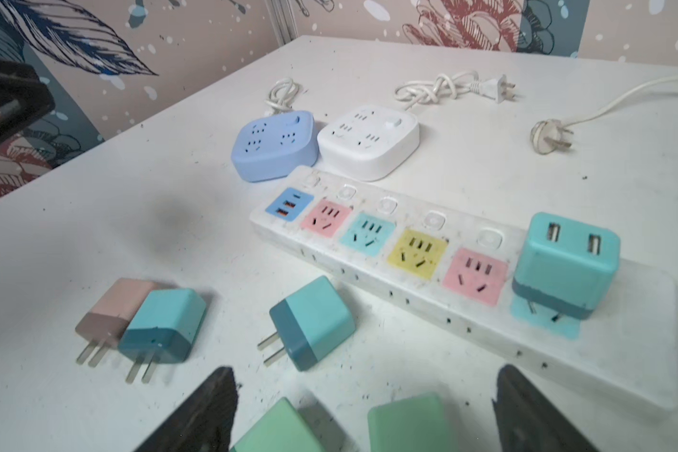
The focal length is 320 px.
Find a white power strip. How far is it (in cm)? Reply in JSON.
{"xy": [613, 353], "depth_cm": 16.5}
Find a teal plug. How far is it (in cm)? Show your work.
Position in the image: (569, 256)
Edge pixels: (553, 309), (581, 222)
Apparent size = sqrt((581 - 553)^2 + (309 - 222)^2) = 91 px
Real size: about 4.9 cm
Distance from the camera = focal length * real size / apparent size = 320 * 4.9 / 91 = 17.2 cm
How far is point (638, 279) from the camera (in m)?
0.189
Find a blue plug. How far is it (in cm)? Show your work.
Position in the image: (276, 147)
Edge pixels: (231, 157), (316, 136)
Apparent size = sqrt((316 - 231)^2 + (157 - 136)^2) = 88 px
Real size: about 10.0 cm
Distance from the camera = focal length * real size / apparent size = 320 * 10.0 / 88 = 36.4 cm
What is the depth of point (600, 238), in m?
0.160
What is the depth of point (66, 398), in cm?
23.0
